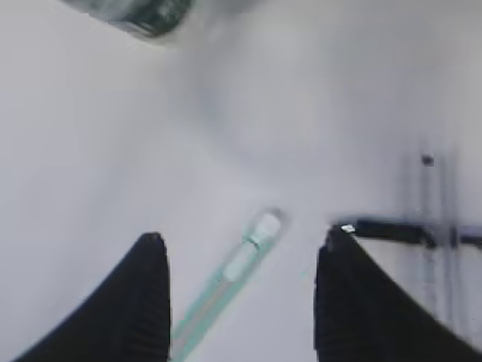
> Would a small leftward shift of the gripper, as seen by the wrist camera, take it away from or toward the ruler at (434, 219)?
Away from
> To move the view from the ruler at (434, 219) over to the knife at (217, 303), should the frame pan right or left?
Left
